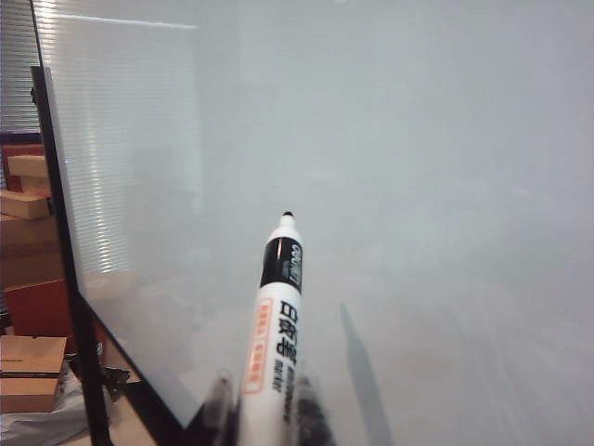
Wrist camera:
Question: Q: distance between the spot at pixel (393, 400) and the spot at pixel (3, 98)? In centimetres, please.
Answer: Around 195.1 cm, point to point.

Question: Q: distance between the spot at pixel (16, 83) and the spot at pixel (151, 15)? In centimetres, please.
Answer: Around 158.6 cm, point to point.

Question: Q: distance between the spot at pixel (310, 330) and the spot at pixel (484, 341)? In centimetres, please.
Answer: Around 12.9 cm, point to point.

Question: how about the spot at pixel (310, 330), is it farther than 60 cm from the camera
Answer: No

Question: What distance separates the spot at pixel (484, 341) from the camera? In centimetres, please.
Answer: It's about 19.2 cm away.

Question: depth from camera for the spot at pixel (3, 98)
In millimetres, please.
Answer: The depth is 1648 mm.

